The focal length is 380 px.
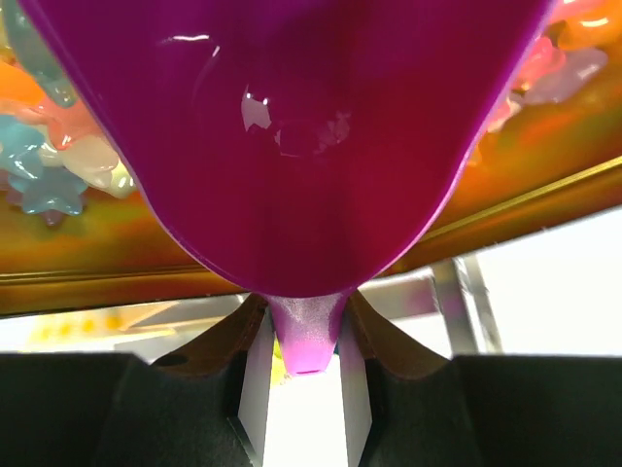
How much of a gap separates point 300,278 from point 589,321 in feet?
1.649

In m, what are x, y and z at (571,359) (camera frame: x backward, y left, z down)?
(-0.034, -0.024, 0.011)

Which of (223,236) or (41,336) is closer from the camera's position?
(223,236)

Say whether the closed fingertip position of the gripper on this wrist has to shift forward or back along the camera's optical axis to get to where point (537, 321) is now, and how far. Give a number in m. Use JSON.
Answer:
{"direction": "forward", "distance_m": 0.361}

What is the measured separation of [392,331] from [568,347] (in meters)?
0.512

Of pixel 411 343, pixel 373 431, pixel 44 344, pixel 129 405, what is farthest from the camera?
pixel 44 344

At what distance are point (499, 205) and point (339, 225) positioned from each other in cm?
6.7

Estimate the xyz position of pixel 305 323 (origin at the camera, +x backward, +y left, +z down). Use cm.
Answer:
(-11.6, 0.2, 2.6)

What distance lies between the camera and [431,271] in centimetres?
29.7

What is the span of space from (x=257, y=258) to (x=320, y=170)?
2.8cm

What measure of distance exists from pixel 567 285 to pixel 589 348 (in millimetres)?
79

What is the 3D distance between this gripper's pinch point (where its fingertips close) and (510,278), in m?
0.481

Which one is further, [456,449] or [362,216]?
[362,216]

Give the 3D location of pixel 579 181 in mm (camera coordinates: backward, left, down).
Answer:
(-116, -83, -17)

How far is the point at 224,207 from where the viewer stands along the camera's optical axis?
96 millimetres

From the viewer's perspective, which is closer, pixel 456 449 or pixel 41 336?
pixel 456 449

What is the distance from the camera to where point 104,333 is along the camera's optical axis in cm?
30.9

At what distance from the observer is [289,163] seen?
97mm

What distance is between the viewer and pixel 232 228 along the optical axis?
0.098 meters

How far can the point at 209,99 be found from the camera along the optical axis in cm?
8.4

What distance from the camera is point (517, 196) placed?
128 millimetres

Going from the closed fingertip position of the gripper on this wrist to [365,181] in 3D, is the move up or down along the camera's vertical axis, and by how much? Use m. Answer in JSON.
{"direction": "up", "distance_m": 0.034}

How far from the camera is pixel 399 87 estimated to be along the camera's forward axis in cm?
8.7

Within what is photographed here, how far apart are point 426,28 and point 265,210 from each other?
0.055 metres

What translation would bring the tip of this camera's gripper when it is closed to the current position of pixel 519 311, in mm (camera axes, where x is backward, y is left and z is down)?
(-380, -292, 84)

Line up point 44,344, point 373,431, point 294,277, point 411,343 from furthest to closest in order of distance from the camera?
point 44,344, point 294,277, point 411,343, point 373,431

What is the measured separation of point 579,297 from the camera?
470 millimetres
